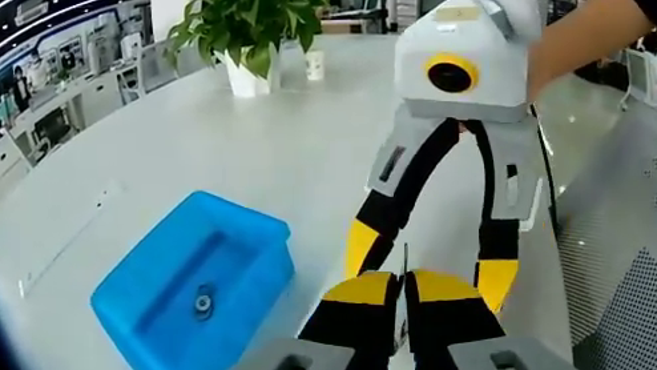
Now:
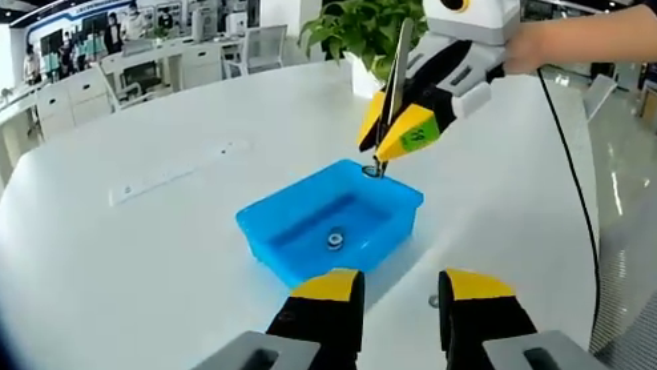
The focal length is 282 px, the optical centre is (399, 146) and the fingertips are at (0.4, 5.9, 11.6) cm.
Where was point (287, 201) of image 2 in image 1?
[147, 261]
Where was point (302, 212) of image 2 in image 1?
[166, 270]
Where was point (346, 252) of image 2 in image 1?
[216, 318]
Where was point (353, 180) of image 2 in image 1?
[215, 214]
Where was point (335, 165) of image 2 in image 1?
[189, 201]
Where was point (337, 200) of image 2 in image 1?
[204, 243]
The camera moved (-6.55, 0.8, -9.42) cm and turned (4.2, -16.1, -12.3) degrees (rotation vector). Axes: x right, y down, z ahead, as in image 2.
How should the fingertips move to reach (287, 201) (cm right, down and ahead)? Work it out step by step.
In image 1: (147, 261)
Lens distortion: too large to triangulate
Depth ≈ 29.0 cm
Right of the camera ≈ -12.3 cm
Down from the camera ≈ 6.1 cm
From the fingertips = (right, down, depth) - fingertips = (-12.3, 6.1, 29.0) - (0.4, 5.9, 11.6) = (-12.7, 0.2, 17.4) cm
Is that point where the fingertips would close? no
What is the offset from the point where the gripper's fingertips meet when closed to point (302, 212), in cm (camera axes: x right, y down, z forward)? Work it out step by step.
In image 1: (166, 270)
Lens distortion: too large to triangulate
Depth ≈ 31.0 cm
Right of the camera ≈ -11.3 cm
Down from the camera ≈ 7.8 cm
From the fingertips = (right, down, depth) - fingertips = (-11.3, 7.8, 31.0) - (0.4, 5.9, 11.6) = (-11.7, 1.9, 19.4) cm
Is that point where the fingertips would close? no
